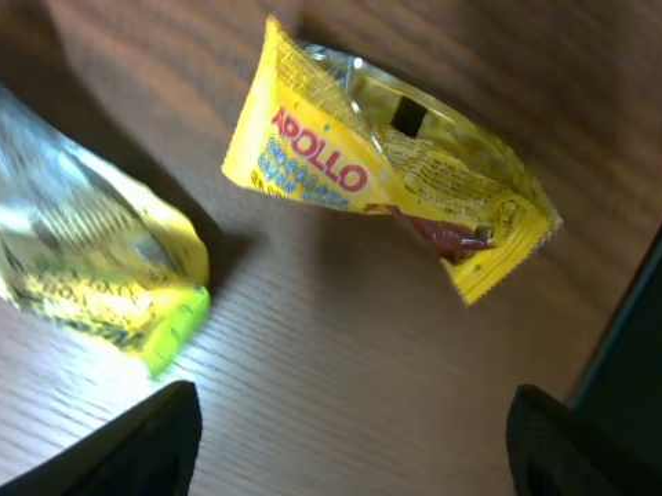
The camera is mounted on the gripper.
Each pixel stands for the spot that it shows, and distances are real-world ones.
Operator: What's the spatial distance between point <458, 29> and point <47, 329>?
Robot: Best guess: 184 millimeters.
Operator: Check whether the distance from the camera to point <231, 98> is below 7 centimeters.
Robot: no
